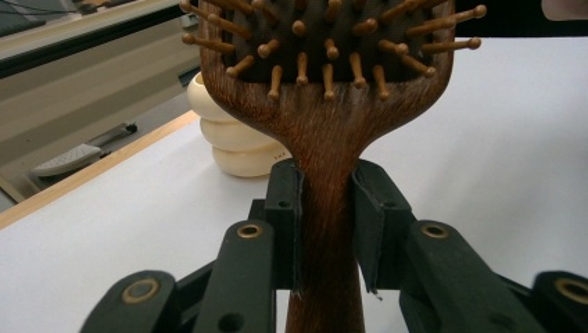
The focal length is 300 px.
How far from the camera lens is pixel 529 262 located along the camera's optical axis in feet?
0.593

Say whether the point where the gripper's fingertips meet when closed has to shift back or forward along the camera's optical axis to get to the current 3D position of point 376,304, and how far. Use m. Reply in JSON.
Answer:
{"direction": "forward", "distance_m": 0.067}

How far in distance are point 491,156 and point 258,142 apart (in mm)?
206

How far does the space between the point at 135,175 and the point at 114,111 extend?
113.9 centimetres

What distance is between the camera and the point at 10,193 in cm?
111.4

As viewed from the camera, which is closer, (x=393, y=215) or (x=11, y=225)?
(x=393, y=215)

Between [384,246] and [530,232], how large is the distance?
0.608ft

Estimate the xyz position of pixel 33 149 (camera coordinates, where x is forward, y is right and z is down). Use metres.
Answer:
(1.140, -0.995, -0.067)

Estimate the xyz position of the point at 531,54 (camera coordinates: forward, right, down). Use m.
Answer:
(0.394, 0.313, -0.147)

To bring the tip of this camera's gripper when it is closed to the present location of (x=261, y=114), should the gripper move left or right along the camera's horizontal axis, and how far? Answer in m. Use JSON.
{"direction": "left", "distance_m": 0.019}

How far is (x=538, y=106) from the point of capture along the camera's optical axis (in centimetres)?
30.3

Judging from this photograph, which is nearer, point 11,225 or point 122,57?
point 11,225

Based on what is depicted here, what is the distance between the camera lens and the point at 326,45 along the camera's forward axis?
79mm

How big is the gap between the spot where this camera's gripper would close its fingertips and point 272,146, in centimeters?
17.6

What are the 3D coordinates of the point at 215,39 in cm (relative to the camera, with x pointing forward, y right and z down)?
(8.3, -2.2, -3.5)

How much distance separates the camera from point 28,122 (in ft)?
3.614

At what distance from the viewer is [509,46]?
0.428 m

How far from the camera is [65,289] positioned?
24.2 cm

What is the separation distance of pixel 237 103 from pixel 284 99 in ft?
0.044

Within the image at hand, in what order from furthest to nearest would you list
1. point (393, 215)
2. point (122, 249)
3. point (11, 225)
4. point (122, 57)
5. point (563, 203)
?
1. point (122, 57)
2. point (11, 225)
3. point (122, 249)
4. point (563, 203)
5. point (393, 215)

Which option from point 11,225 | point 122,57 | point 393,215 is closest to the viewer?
point 393,215

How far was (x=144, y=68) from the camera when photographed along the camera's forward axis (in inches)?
52.39

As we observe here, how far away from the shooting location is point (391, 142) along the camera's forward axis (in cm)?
30.8

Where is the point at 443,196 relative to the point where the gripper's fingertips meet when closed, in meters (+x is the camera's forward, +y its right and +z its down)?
(0.123, 0.107, 0.016)

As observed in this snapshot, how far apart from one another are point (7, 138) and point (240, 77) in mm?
1422

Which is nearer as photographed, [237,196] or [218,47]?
[218,47]

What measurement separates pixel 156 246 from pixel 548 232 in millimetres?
294
